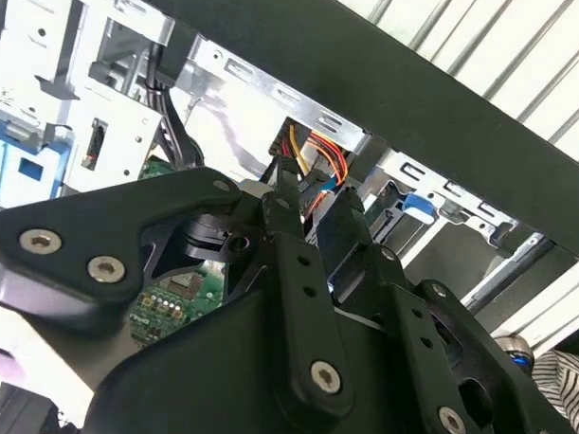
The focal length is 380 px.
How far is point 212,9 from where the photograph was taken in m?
0.143

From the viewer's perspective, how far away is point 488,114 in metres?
0.159

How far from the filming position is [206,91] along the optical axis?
1.079ft

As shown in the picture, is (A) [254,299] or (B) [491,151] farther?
(B) [491,151]

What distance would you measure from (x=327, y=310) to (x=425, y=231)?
0.501ft

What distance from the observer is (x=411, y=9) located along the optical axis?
29.5cm

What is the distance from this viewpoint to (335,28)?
14.5cm

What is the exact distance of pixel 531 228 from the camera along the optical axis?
19.3 cm

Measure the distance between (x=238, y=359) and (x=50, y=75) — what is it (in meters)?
0.166

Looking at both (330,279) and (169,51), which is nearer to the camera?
(330,279)

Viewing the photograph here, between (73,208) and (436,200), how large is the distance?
0.566ft

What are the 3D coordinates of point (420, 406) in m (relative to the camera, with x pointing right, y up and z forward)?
(0.023, -0.034, 0.067)

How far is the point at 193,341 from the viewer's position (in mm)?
66

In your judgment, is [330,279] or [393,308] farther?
[330,279]

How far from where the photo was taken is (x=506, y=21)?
299mm

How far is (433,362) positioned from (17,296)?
79 millimetres

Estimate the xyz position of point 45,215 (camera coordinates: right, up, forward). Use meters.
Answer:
(-0.047, 0.000, 0.071)
